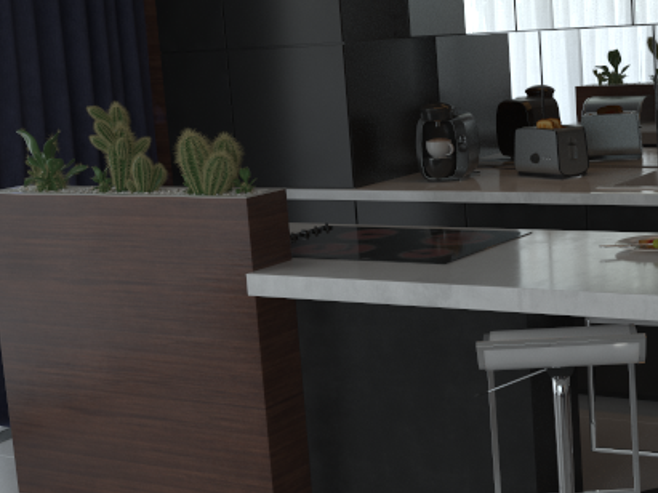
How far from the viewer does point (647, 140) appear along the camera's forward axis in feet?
18.0

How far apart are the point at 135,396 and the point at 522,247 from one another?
4.04ft

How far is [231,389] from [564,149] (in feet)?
6.21

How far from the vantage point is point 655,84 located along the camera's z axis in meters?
5.42

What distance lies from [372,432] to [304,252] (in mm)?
561

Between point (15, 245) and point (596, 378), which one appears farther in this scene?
point (596, 378)

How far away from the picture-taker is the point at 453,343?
376cm

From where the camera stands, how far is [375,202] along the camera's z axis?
5471 millimetres

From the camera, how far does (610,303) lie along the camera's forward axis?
10.6 ft

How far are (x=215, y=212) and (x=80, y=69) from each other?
1949mm

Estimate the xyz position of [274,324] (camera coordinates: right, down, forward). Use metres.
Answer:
(-0.15, 0.22, 3.98)

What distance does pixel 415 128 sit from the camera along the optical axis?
19.2 feet

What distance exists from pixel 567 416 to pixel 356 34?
253cm

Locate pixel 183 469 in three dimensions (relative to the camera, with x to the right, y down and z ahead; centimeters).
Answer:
(-42, 65, 418)

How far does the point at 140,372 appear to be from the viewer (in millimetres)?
4211

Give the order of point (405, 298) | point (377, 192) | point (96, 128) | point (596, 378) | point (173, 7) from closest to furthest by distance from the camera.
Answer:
point (405, 298), point (96, 128), point (596, 378), point (377, 192), point (173, 7)

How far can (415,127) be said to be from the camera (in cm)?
586

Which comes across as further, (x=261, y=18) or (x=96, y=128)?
(x=261, y=18)

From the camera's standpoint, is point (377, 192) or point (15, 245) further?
point (377, 192)

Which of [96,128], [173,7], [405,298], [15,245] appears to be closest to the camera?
[405,298]

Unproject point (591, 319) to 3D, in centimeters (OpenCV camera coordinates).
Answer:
(70, 20, 375)

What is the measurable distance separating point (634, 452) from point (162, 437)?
56.2 inches

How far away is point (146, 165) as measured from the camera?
4.12 metres
